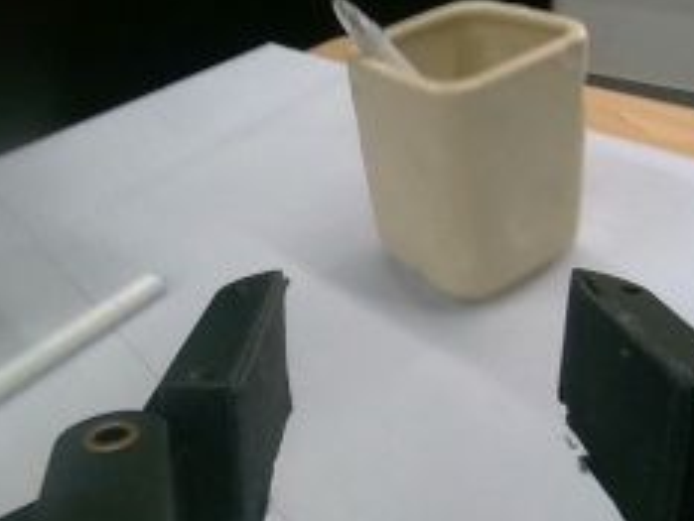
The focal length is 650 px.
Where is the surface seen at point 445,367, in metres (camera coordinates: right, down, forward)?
(0.041, 0.045, 0.268)

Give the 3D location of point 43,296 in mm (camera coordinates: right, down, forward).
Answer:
(-167, 20, 362)

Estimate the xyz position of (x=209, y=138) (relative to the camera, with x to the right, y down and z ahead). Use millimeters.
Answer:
(-103, -92, 495)

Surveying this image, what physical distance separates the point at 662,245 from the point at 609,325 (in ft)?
0.821

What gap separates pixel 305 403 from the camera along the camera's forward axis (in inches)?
10.45

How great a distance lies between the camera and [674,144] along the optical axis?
0.419 metres

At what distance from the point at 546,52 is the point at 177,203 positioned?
260mm

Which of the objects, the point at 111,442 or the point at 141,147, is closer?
the point at 111,442

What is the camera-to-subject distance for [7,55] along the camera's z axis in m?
0.991

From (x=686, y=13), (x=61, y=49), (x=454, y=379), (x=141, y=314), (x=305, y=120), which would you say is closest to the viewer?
(x=454, y=379)

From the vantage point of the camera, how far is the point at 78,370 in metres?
0.307

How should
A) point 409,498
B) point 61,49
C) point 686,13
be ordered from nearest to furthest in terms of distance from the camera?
point 409,498 → point 61,49 → point 686,13

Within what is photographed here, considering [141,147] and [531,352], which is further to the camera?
[141,147]

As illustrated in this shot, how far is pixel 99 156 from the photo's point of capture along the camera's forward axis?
0.500m

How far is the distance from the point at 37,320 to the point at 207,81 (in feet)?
1.029

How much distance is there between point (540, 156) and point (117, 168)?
12.95 inches

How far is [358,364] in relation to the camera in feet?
0.911

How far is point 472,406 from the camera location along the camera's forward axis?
249 millimetres

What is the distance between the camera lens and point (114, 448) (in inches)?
2.59

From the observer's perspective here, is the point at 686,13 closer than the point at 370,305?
No

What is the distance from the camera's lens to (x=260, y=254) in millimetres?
359

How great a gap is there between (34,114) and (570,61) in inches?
39.31

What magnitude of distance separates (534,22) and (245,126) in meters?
0.275
